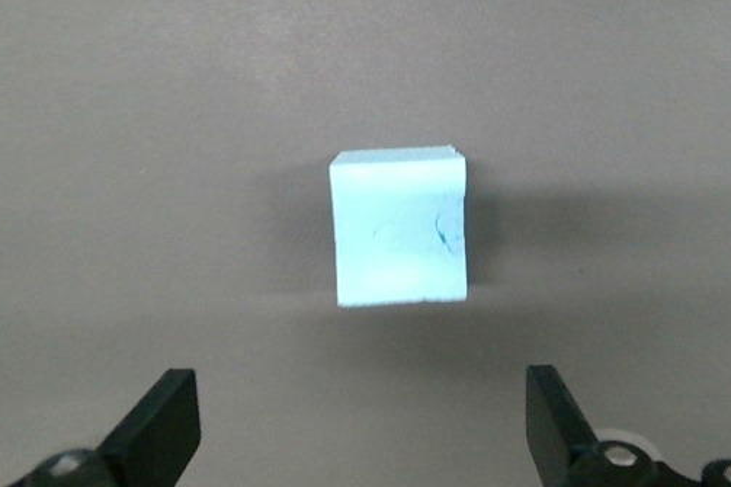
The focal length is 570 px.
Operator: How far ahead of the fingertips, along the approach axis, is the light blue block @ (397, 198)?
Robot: Around 2.8in
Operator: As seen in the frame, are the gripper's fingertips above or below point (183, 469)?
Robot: Above
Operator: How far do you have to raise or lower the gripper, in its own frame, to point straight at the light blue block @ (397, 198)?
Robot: Up by 2.1in
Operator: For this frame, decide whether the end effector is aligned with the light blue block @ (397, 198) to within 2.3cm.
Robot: No
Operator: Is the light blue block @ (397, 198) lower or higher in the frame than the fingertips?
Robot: Higher
